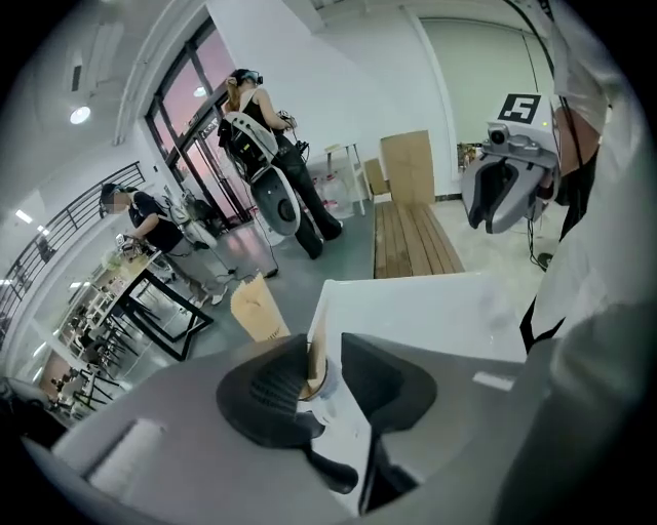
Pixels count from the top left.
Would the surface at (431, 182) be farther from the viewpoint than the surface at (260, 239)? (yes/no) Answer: No.
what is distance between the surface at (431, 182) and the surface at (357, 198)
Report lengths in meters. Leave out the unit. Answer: 1.09
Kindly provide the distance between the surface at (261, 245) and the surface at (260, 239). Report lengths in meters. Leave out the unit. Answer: 0.26
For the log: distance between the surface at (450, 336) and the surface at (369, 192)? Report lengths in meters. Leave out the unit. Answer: 2.12
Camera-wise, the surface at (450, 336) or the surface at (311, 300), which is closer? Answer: surface at (450, 336)
